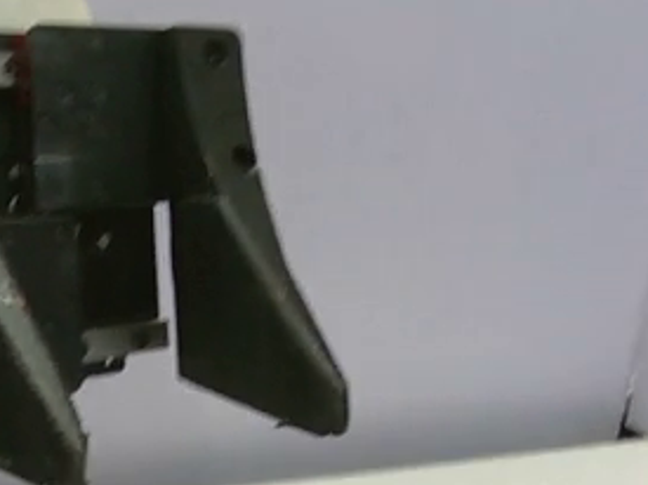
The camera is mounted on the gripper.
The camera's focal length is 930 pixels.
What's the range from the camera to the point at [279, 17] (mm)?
729 millimeters
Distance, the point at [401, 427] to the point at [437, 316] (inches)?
4.6 inches
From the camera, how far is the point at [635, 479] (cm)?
85.7 centimeters
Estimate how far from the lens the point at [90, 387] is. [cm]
78.9 centimeters
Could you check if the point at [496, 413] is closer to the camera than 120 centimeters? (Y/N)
Y
